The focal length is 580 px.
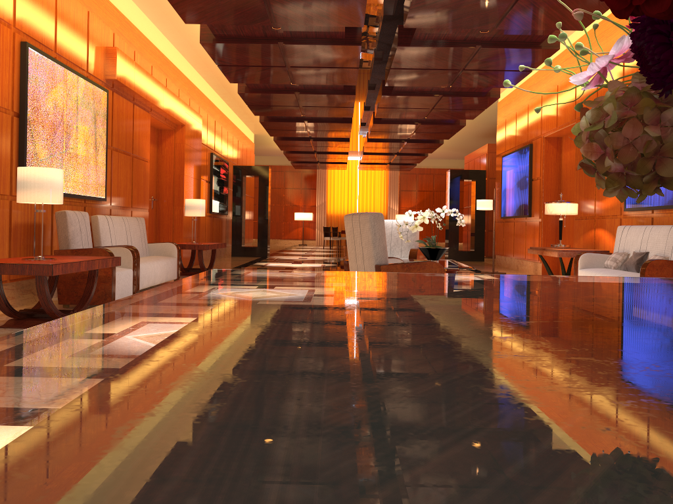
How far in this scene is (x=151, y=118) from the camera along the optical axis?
32.3 feet

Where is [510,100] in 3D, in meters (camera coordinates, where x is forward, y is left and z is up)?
(13.23, -3.95, 2.91)

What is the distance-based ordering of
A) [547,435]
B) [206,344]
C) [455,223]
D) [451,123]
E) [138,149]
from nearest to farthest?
[547,435] → [206,344] → [138,149] → [451,123] → [455,223]

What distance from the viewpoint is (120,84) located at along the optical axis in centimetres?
790

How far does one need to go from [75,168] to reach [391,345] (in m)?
6.99

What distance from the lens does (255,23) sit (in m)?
6.99

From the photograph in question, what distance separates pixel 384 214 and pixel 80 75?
2124 cm

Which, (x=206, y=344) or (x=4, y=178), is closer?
(x=206, y=344)

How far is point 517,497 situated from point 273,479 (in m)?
0.09

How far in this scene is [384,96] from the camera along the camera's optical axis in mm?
10690

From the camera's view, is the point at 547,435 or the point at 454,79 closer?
the point at 547,435

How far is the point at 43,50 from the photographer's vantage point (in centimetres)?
604

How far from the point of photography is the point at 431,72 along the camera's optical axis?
9026 mm

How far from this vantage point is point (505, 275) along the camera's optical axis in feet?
3.96

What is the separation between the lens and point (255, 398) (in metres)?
0.31

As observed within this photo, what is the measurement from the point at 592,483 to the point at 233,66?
922cm

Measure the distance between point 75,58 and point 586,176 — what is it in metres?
7.33

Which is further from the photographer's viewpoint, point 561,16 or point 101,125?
point 101,125

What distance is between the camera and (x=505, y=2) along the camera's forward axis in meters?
6.22

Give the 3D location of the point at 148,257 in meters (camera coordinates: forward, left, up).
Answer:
(7.67, 2.47, -0.38)

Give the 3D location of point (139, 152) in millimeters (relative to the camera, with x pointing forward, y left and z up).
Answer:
(8965, 3040, 1174)

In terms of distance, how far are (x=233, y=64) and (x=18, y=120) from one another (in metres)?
3.81

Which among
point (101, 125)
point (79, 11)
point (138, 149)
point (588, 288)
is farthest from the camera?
point (138, 149)
